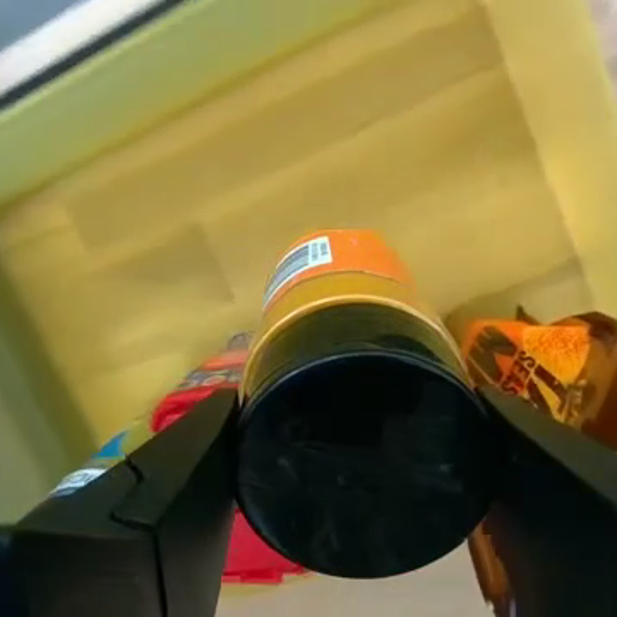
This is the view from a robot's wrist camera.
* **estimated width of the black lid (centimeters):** 4.0
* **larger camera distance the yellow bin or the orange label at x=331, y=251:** yellow bin
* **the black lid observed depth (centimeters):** 8.6
